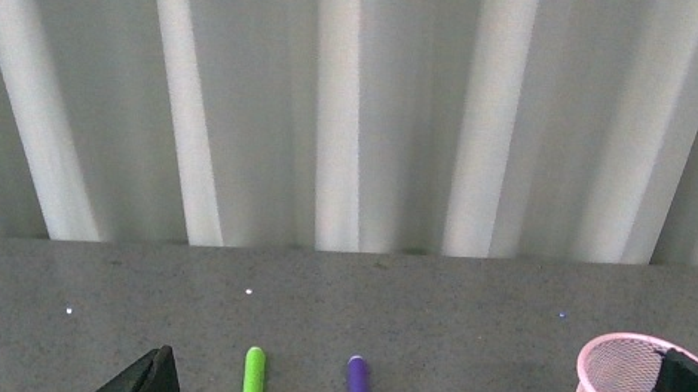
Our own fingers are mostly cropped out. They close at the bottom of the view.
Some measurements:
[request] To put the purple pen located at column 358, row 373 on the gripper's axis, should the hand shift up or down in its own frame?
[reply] Down.
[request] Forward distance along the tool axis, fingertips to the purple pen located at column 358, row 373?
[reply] Roughly 29.2 cm.
